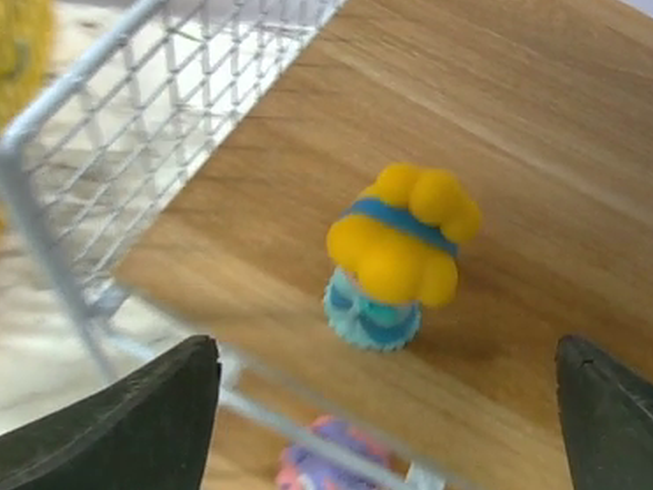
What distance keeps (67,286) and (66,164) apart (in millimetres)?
340

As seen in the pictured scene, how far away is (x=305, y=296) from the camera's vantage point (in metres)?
0.186

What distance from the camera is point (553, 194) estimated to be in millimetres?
208

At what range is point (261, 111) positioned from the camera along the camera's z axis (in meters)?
0.212

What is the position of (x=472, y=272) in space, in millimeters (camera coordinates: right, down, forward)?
(42, 8, 193)

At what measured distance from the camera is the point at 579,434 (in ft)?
0.398

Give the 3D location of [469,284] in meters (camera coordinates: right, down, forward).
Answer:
(0.040, 0.011, 0.191)

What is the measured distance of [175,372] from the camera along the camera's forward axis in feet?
0.413

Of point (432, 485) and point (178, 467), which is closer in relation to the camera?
point (178, 467)

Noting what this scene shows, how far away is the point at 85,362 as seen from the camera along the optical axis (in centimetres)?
42.6

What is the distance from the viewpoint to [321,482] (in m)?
0.341

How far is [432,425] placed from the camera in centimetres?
17.2

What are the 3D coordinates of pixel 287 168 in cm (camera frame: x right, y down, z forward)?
(-1.1, -2.2, 20.4)

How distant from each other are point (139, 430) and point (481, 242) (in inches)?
4.66

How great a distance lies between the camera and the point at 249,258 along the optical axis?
190mm

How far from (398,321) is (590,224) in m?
0.074

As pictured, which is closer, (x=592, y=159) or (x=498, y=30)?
(x=592, y=159)

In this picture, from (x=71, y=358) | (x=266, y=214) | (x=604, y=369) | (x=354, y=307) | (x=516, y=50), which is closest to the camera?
(x=604, y=369)

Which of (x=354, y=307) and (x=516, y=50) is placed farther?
(x=516, y=50)

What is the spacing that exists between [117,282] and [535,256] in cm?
11.6

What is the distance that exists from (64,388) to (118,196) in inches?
5.13

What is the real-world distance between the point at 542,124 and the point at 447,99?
32 mm

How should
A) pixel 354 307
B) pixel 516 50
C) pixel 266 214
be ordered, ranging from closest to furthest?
pixel 354 307 → pixel 266 214 → pixel 516 50
